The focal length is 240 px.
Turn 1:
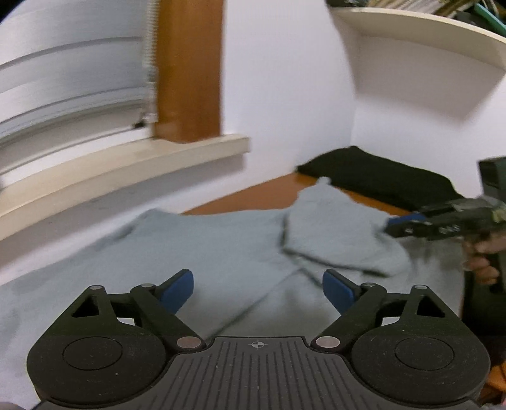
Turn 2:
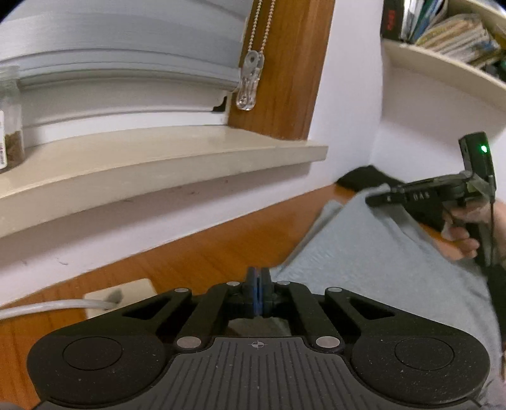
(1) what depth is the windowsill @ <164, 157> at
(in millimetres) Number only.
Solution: 171
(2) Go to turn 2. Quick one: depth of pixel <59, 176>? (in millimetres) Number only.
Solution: 109
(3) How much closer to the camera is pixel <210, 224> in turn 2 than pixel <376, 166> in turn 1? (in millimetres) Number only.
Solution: 290
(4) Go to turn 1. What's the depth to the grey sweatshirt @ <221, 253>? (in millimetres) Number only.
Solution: 269
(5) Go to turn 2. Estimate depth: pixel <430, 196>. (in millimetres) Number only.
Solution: 234
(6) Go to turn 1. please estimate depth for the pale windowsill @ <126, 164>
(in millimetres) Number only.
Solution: 248
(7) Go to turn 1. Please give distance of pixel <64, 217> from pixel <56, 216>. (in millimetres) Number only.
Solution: 11
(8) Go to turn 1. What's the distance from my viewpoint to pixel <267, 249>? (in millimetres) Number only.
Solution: 276
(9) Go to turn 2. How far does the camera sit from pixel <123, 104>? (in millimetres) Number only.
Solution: 226
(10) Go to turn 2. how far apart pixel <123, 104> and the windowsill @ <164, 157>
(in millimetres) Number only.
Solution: 131
